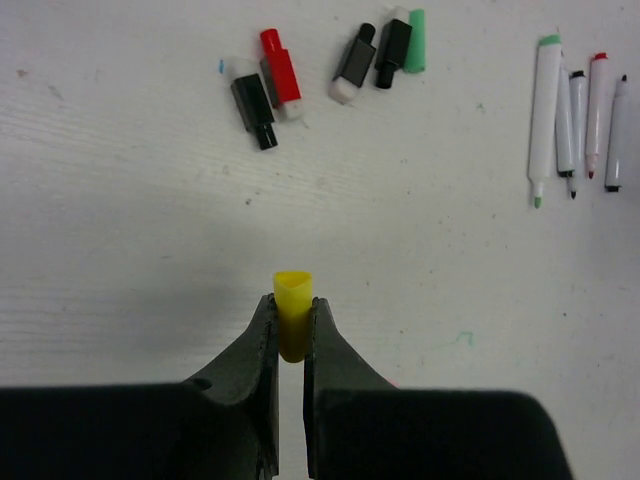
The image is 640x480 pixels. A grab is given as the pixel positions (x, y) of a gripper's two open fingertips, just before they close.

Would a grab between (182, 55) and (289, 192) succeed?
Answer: No

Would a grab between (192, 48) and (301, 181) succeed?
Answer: Yes

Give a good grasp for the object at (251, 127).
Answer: [[218, 30], [286, 193]]

